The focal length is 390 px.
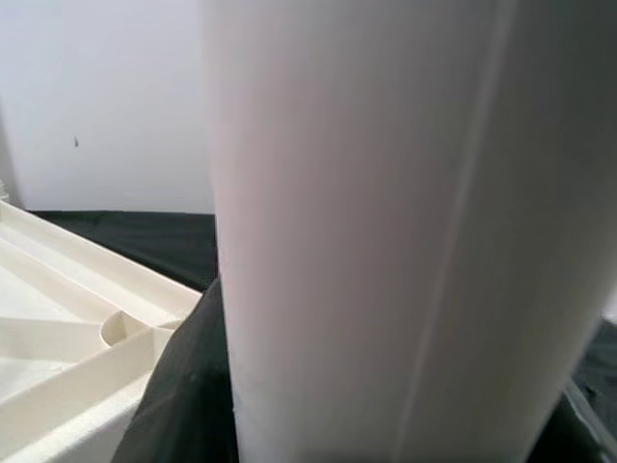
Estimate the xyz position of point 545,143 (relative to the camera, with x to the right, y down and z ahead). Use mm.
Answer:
(25, -9, 41)

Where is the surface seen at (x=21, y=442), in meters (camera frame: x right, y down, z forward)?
(-0.143, 0.107, 0.191)

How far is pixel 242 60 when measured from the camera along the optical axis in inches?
1.79

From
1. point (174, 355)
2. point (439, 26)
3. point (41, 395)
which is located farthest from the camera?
point (41, 395)

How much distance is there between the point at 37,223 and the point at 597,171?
549 millimetres

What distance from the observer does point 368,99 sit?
4.1 cm

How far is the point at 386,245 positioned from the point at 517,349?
2.4cm

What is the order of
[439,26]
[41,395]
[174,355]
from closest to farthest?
[439,26] → [174,355] → [41,395]

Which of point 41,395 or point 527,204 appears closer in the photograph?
point 527,204

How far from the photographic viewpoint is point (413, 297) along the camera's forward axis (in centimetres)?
4.8

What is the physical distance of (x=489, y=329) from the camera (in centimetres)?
5.0

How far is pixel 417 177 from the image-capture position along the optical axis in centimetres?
4.3

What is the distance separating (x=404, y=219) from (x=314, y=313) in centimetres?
1.8

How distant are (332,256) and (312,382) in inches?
0.81

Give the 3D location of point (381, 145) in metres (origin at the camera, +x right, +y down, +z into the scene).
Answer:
(0.008, -0.009, 0.042)

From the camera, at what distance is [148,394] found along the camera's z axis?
0.060 metres

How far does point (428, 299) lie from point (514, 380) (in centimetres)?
2.0

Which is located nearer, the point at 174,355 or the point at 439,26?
the point at 439,26

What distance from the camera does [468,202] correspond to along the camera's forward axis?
4.3 centimetres

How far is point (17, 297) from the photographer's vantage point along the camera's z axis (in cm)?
30.8

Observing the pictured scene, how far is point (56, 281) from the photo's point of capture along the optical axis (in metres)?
0.324
